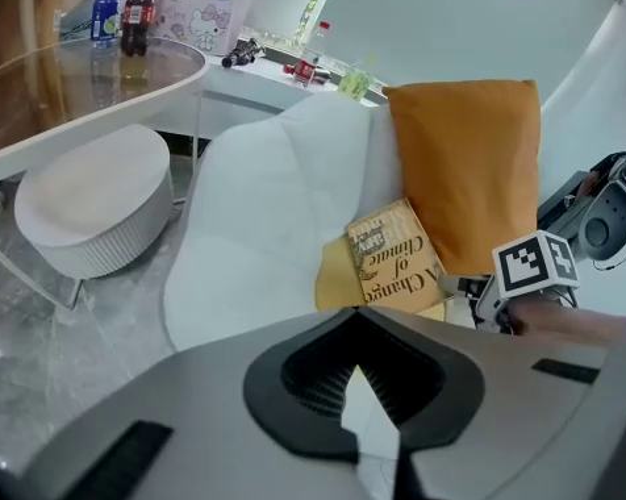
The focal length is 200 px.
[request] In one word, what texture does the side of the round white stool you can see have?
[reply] Ribbed
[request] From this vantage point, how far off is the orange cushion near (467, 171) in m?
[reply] 0.29
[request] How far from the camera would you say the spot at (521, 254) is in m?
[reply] 0.14
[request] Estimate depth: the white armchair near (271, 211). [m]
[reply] 0.29
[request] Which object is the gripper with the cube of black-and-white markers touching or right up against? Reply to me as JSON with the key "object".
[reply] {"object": "book"}
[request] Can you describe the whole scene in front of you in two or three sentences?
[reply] I see a white padded seat with an orange cushion and a book lying on it, and a gripper with a marker cube reaching in from the right. To the left are a glass-topped table and a round white stool on a grey floor. Drink bottles and a box or bag with a cartoon cat on it are in the background.
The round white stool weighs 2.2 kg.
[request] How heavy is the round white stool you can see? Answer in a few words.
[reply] 2.2 kg
